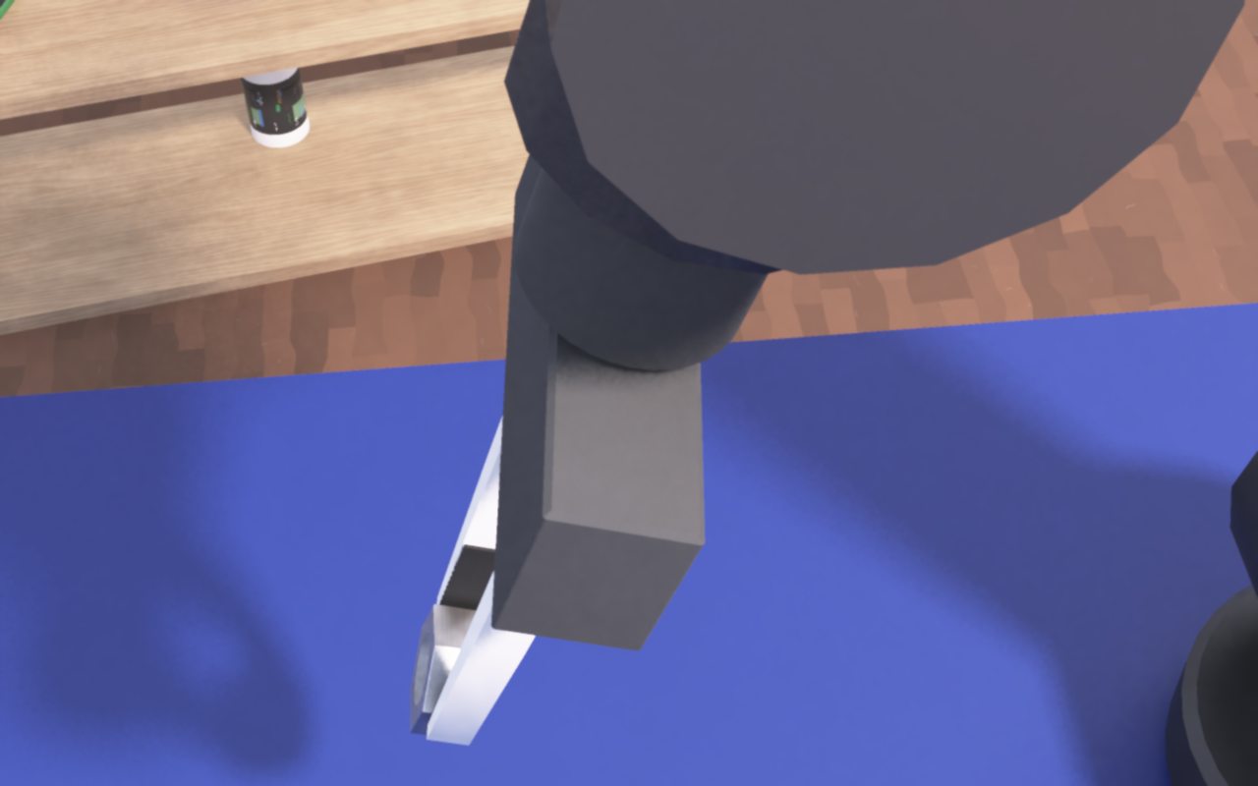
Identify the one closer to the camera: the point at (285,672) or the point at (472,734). The point at (472,734) sits closer.
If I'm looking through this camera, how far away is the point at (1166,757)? 0.639 metres or so.
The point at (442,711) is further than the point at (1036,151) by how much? Just about 0.208 metres.
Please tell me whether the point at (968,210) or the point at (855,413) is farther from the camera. I'd go with the point at (855,413).
